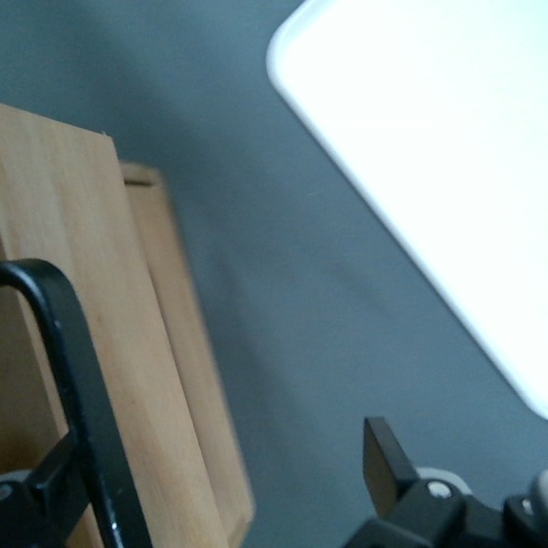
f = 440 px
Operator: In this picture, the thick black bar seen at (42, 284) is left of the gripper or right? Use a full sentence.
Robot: The thick black bar seen at (42, 284) is positioned to the gripper's left.
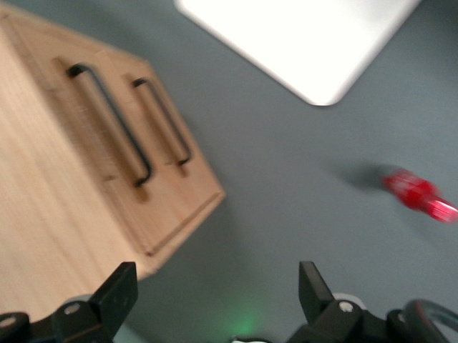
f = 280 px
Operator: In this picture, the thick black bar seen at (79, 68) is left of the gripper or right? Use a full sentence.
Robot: The thick black bar seen at (79, 68) is positioned to the gripper's left.
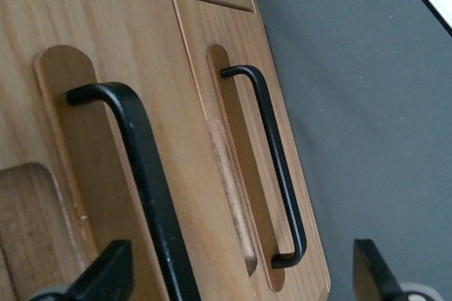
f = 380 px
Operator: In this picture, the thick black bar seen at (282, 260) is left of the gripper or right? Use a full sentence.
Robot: The thick black bar seen at (282, 260) is positioned to the gripper's right.
